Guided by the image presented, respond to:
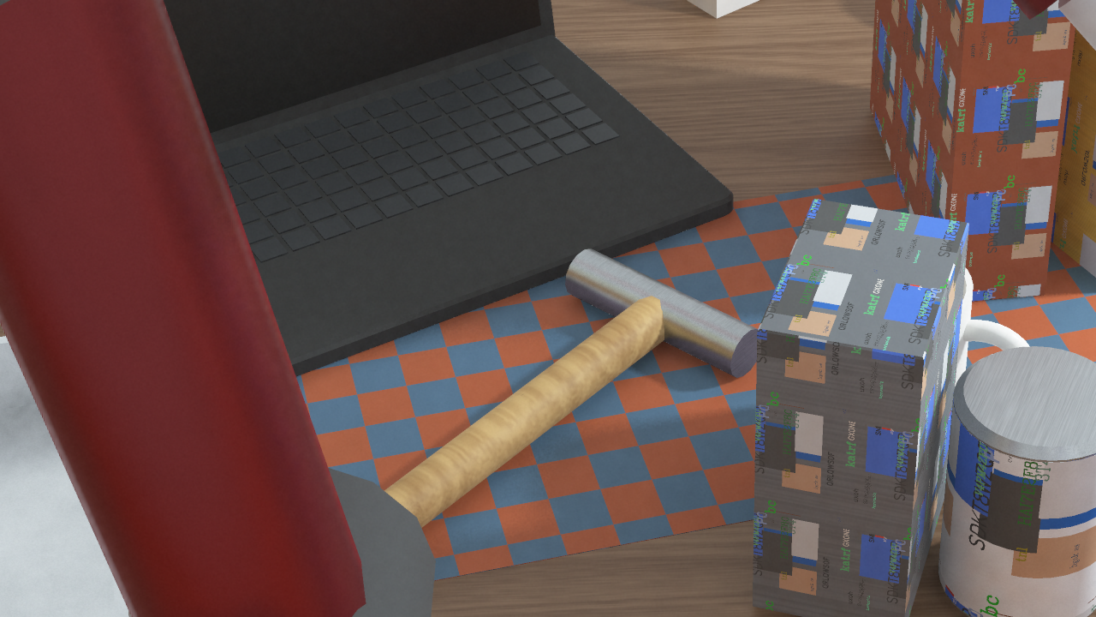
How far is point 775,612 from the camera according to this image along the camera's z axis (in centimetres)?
101.2

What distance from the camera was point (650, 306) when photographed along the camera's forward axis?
1.15 meters

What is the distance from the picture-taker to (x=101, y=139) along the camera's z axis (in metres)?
0.59

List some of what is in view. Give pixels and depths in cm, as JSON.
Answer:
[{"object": "laptop", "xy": [422, 158], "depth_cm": 128.8}]

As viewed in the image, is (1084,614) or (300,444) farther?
(1084,614)

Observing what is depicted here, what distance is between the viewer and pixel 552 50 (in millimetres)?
1378

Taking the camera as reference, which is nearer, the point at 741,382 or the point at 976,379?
the point at 976,379

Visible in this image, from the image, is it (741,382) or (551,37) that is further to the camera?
(551,37)

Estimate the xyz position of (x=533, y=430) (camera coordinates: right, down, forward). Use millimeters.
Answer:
(-7, 59, 1093)

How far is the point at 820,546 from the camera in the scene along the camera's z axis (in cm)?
97.8

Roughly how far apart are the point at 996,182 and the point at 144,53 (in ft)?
2.10

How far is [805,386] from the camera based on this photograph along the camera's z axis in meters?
0.93

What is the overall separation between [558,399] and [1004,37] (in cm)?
27.7

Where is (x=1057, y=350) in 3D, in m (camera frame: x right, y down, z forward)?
(0.220, 0.018, 0.976)

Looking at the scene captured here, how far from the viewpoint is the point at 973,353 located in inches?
45.26

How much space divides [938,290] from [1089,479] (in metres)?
0.10

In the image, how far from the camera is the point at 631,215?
1237mm

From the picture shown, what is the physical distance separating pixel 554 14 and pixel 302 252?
0.975ft
